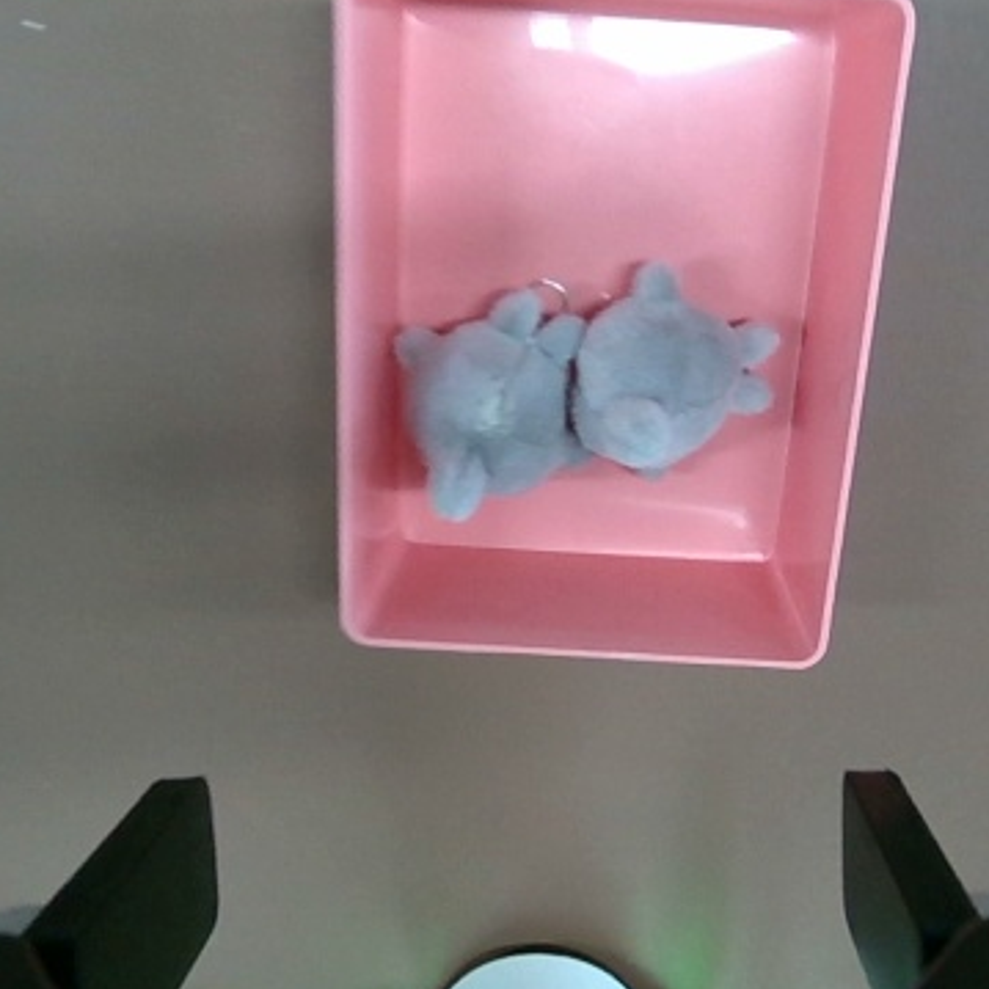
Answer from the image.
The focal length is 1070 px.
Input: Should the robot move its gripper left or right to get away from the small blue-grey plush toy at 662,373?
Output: Left
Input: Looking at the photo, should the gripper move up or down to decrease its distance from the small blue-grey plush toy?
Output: Up
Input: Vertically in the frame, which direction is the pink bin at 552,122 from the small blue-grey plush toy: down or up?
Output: Up
